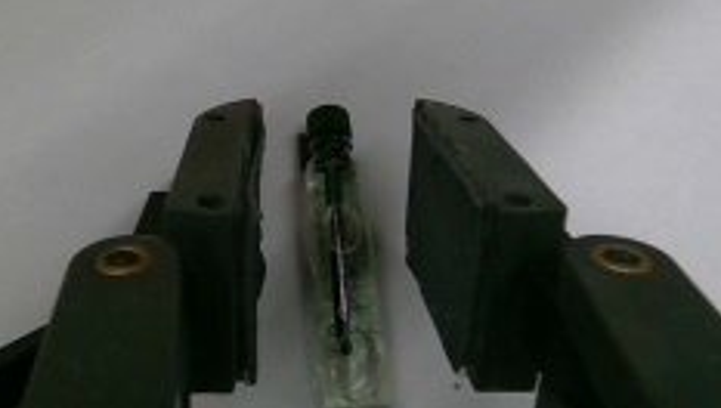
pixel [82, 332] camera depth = 60 mm
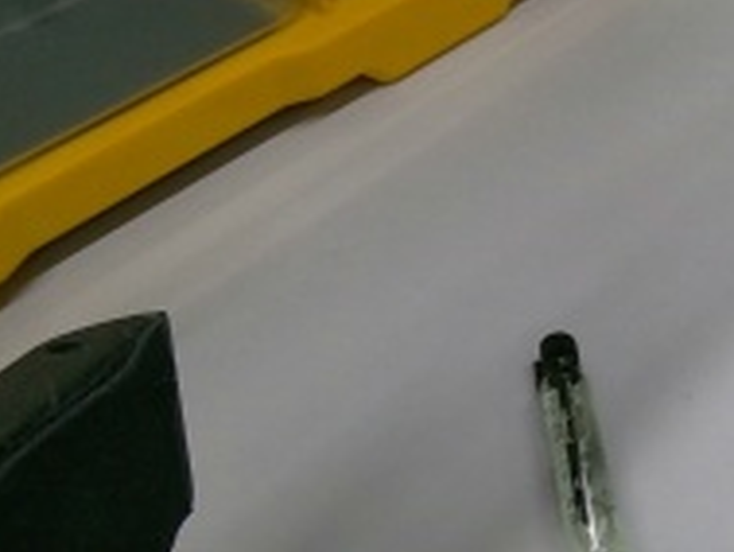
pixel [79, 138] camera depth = 225 mm
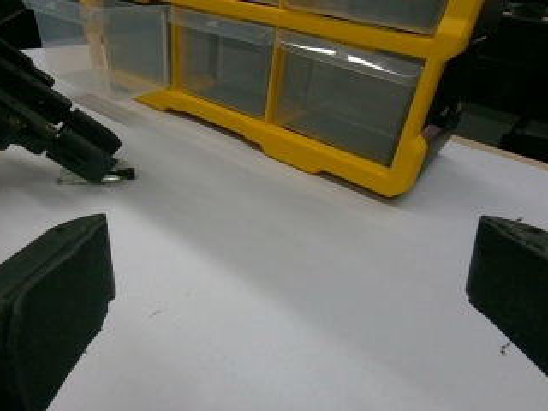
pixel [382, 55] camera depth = 257 mm
